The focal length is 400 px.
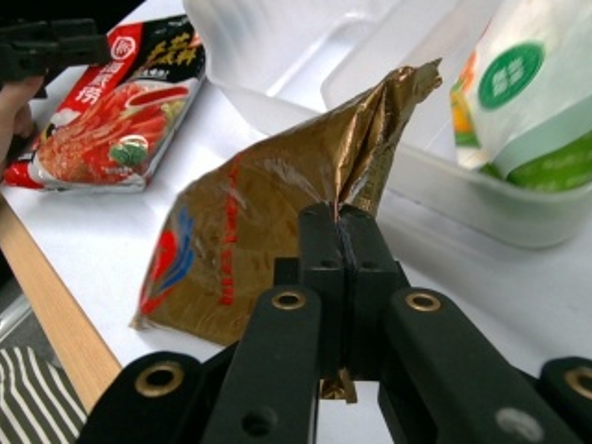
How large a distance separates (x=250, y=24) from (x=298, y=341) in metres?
0.252

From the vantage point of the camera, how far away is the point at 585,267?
16.2 centimetres

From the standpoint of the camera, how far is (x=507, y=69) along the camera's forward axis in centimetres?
13.8

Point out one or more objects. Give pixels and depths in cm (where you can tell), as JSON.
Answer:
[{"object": "clear tub", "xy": [496, 209]}, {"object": "green-and-white pouch", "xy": [552, 84], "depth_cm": 11.9}, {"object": "gold foil packet", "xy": [276, 222]}, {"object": "red-and-black packet", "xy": [113, 111], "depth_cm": 30.7}]

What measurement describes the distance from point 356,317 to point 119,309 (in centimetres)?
20.2

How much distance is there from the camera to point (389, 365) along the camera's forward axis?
0.077 meters

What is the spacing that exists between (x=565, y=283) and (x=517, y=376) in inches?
5.22

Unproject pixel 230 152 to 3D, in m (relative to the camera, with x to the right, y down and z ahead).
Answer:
(-0.046, -0.048, 0.281)

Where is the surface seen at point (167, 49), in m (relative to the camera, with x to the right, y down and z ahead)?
(-0.113, -0.152, 0.353)

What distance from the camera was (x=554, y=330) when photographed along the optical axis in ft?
0.506

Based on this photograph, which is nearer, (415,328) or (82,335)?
(415,328)

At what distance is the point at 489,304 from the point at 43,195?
349 mm

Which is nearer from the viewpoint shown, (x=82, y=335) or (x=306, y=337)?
(x=306, y=337)

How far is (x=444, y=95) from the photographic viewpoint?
0.219 metres

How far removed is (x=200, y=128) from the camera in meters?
0.309

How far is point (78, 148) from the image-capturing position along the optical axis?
0.283 meters

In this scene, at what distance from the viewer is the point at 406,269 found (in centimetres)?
18.8

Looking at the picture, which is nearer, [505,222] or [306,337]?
[306,337]
